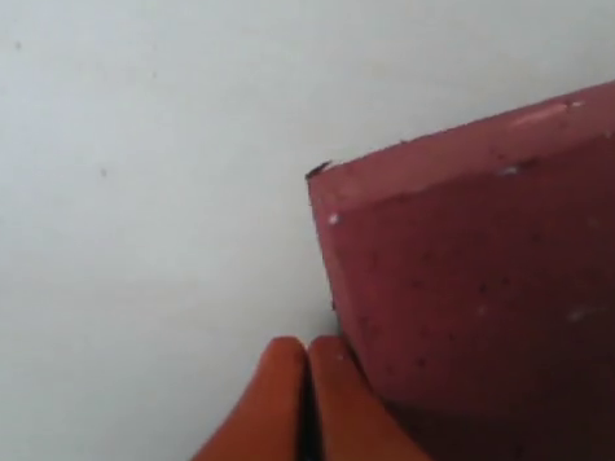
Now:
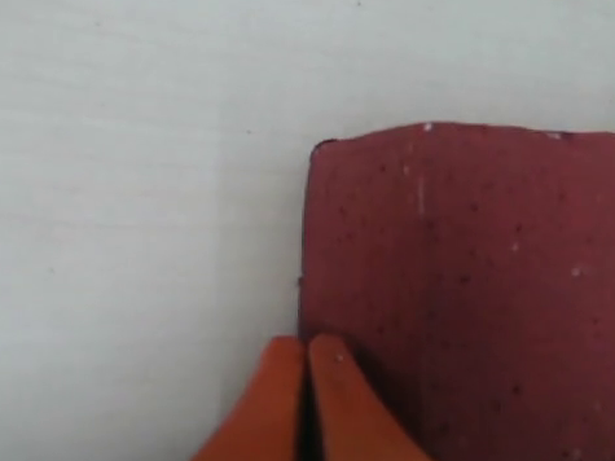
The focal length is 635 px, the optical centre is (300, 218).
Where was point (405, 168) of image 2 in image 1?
moved
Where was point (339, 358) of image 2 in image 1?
on the gripper
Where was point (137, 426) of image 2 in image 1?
out of view
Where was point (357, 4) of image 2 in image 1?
out of view
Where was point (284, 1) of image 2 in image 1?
out of view
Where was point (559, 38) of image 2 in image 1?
out of view
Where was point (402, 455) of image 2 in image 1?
on the gripper
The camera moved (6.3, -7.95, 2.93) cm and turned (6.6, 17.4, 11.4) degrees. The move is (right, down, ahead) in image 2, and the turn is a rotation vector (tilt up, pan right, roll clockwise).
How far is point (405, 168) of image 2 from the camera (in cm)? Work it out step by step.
In image 1: it moved, so can't triangulate
Estimated depth ≈ 10.6 cm
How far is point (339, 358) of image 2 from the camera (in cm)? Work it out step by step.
In image 1: it moves with the camera, so can't triangulate
Estimated depth ≈ 10.4 cm
